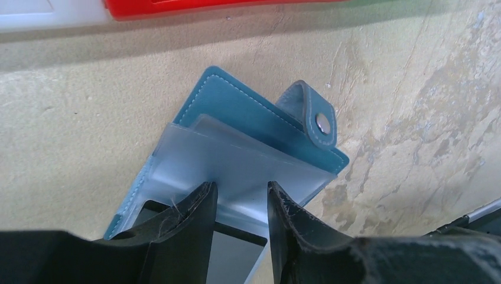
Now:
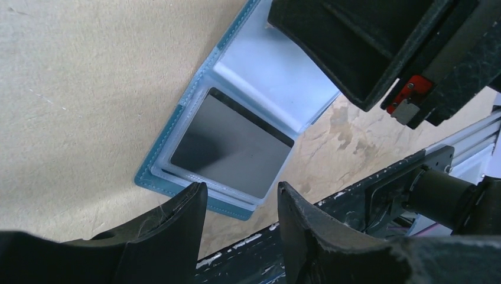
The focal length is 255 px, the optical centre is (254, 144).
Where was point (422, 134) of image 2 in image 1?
[462, 198]
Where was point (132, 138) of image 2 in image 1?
hidden
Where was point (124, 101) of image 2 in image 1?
[51, 220]
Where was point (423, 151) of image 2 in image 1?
[466, 218]
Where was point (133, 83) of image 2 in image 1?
[59, 201]
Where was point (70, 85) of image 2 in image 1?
out of view
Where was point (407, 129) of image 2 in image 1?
[438, 195]
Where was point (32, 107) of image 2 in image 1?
out of view
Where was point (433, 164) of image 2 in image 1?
[482, 233]
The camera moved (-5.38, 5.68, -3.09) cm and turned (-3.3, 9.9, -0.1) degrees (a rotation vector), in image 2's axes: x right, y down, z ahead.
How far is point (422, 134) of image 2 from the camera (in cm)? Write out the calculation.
Same point in image 1: (462, 198)
Lens distortion: small
Corrected for the turn = (462, 198) rotated by (3.3, -9.9, 0.1) degrees = (396, 178)
Disparity in y = 178 - 134 = 44 px
Pixels from centre = 178 - 144 = 34 px
Depth = (focal length · move down - pixels from centre · move ahead) / disparity = (255 · 5.68 - 34 · (-3.09)) / 44 = (1448.4 - (-105.06)) / 44 = 1553.46 / 44 = 35.3 cm
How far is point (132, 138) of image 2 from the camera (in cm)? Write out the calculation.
Same point in image 1: hidden, so can't triangulate
Estimated depth ≈ 15.2 cm
